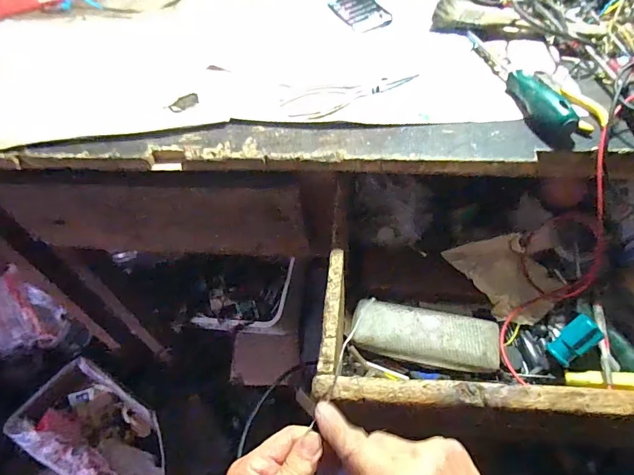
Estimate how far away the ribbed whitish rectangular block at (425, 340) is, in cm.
42.8
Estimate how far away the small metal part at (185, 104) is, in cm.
45.7
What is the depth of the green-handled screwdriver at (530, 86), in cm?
42.7
